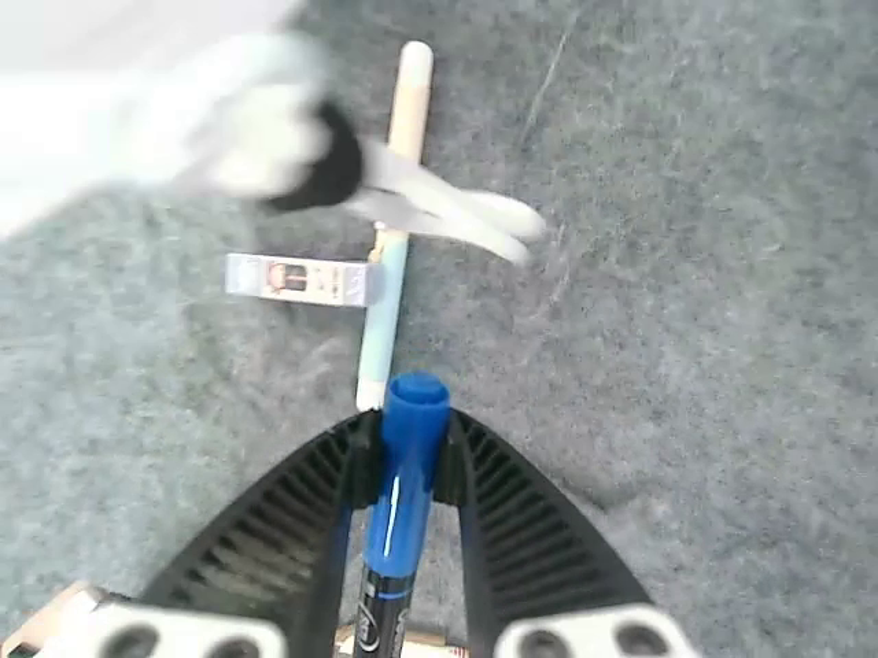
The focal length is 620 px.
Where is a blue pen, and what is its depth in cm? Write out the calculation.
Position in the image: (416, 417)
Opposite edges: (372, 512), (427, 520)
Span in the image = √((427 - 372)² + (520 - 512)²) = 56 px
Actual span ≈ 1.2 cm
Depth = focal length · actual span / span in the image = 620 · 1.2 / 56 = 13.3 cm
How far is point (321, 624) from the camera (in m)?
0.086
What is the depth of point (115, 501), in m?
0.280
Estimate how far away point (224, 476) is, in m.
0.275
